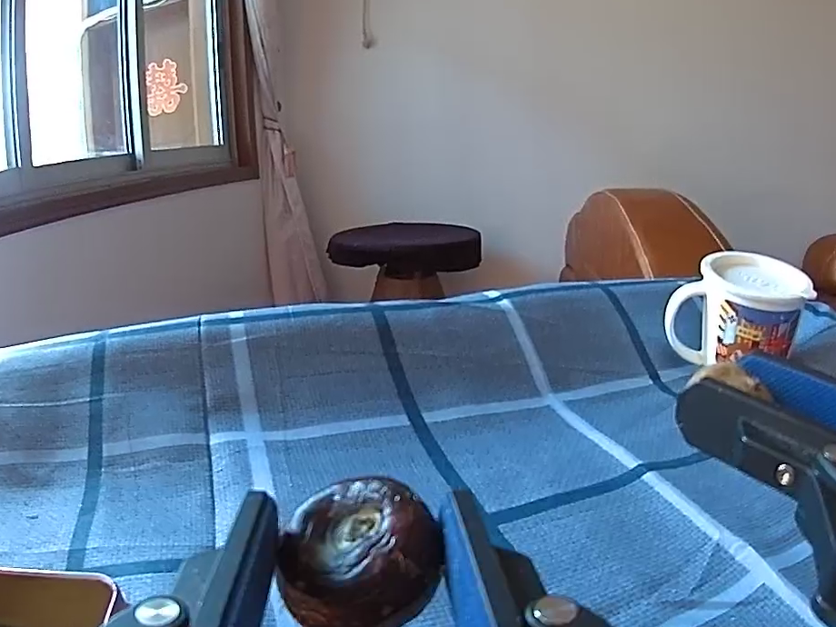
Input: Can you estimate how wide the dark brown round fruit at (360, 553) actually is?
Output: 3.7cm.
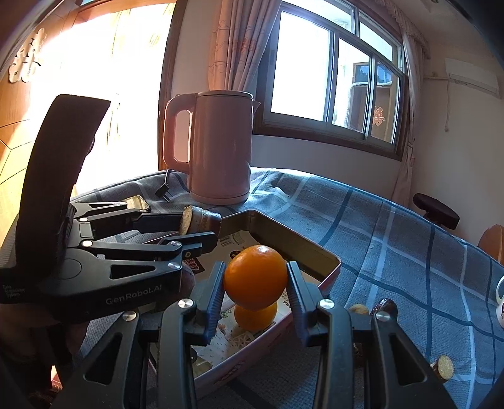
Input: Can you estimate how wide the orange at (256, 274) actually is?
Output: 3.8cm.
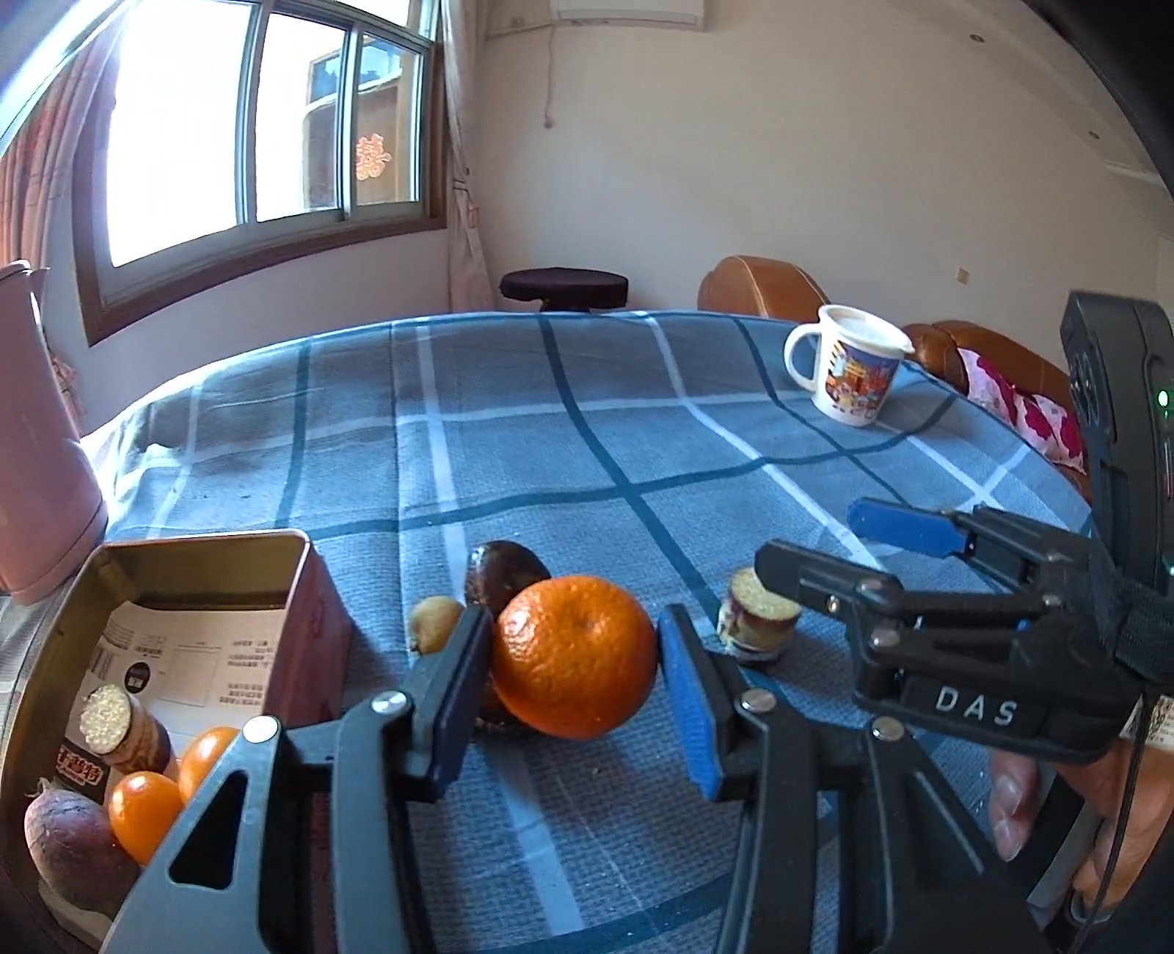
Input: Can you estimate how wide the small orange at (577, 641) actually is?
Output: 4.2cm.
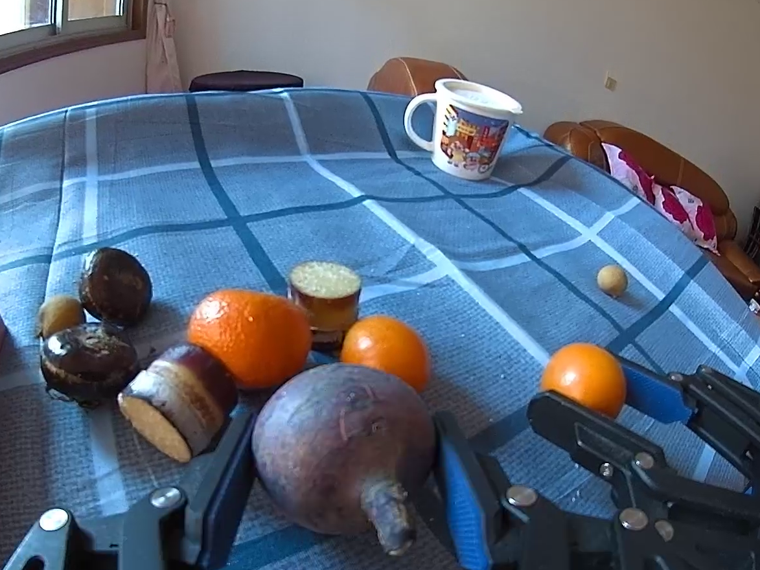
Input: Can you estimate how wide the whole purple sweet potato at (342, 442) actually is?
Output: 4.7cm.
